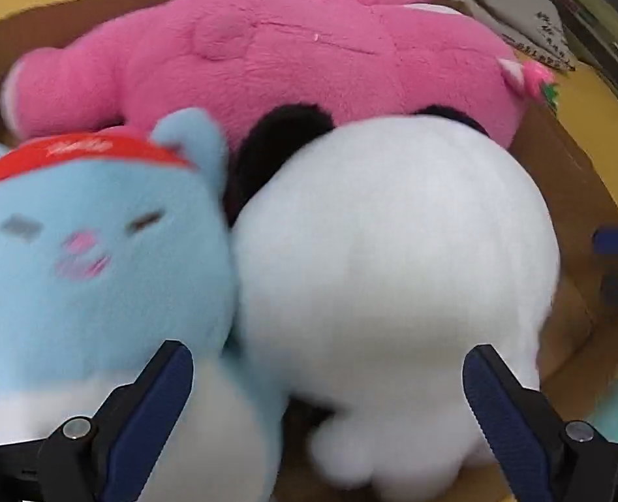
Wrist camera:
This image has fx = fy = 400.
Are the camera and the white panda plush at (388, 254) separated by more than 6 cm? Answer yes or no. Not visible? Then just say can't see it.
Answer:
yes
